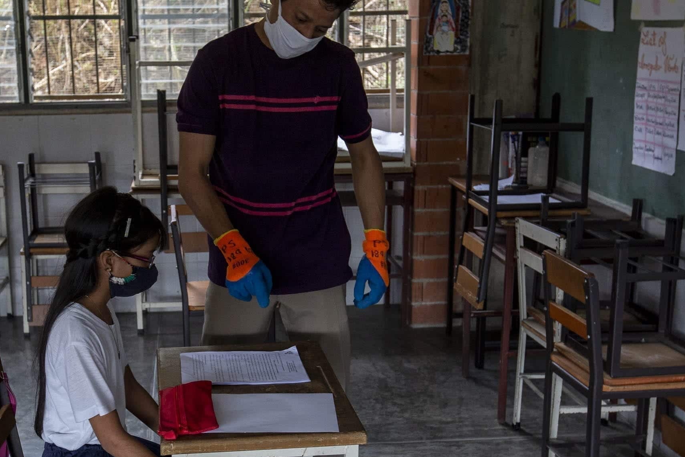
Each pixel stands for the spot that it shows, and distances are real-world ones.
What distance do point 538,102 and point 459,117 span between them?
0.39 meters

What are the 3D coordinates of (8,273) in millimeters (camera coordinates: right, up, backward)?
(-1807, -243, -4909)

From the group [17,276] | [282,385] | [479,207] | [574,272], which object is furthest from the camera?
[17,276]

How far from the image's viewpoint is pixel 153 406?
212 cm

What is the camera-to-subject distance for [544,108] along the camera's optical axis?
14.7ft

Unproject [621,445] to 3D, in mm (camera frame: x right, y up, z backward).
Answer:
(1010, -786, -3365)

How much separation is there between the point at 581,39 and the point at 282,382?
8.77 ft

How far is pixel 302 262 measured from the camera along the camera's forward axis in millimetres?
2323

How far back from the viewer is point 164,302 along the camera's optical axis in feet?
15.4

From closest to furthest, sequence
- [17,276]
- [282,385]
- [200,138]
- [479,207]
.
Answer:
[282,385] → [200,138] → [479,207] → [17,276]

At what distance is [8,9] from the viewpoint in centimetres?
475

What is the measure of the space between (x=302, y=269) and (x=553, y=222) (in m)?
1.57

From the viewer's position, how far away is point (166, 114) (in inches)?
186

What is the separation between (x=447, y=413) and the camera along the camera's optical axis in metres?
3.63

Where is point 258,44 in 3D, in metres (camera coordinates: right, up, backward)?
(-0.21, 0.45, -2.24)

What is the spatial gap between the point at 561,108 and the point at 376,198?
2.03m

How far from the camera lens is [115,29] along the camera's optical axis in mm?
4862

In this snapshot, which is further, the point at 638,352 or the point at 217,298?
the point at 638,352

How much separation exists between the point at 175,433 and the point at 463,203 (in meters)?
3.27

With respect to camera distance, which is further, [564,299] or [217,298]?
[564,299]

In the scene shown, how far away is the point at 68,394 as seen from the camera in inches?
70.5

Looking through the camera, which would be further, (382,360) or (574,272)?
(382,360)

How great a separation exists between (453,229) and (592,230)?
1249mm
